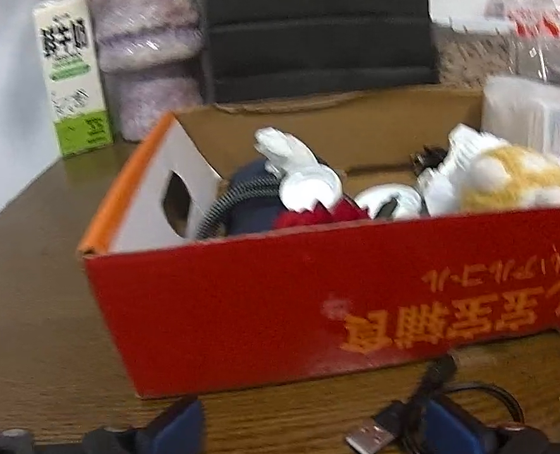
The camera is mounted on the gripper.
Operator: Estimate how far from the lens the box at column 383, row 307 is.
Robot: 169 millimeters
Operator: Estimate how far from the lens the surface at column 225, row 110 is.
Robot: 362 millimeters
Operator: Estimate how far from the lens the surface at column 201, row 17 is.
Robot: 548 millimeters
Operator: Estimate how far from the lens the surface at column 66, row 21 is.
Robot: 523 millimeters
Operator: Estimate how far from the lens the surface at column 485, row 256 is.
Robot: 162 millimeters
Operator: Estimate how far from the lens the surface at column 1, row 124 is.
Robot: 676 millimeters
